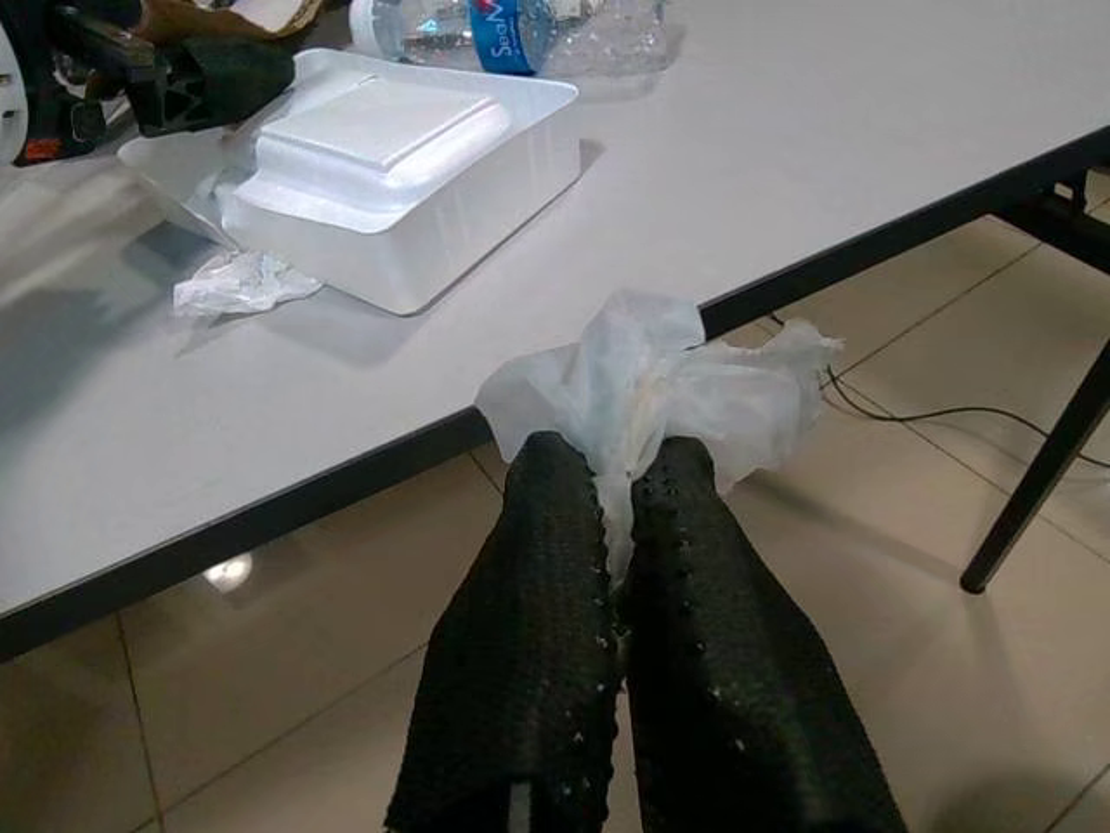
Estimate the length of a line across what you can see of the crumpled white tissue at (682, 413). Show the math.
True size ≈ 3.0 cm
Edges: (601, 308), (736, 483)
Apparent size = √((736 − 601)² + (483 − 308)²) = 221 px
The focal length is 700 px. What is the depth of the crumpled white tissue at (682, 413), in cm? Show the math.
Depth = focal length × true size / apparent size = 700 × 3.0 / 221 = 9.5 cm
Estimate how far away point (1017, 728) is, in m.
0.768
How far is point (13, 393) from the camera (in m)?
0.232
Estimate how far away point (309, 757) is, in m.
0.822
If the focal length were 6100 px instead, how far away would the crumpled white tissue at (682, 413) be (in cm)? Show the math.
Depth = focal length × true size / apparent size = 6100 × 3.0 / 221 = 82.8 cm
